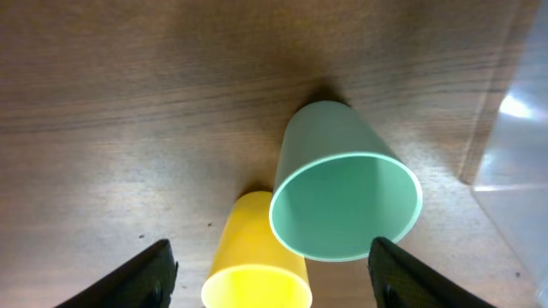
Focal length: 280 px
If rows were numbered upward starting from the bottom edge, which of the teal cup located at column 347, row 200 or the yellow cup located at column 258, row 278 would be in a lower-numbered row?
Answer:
the yellow cup
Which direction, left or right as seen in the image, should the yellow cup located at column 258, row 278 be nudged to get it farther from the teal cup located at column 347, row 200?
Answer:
left
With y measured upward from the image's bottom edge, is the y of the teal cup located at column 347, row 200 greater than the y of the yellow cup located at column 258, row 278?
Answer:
yes
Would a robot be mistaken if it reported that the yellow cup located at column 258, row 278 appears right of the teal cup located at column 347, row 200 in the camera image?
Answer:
yes
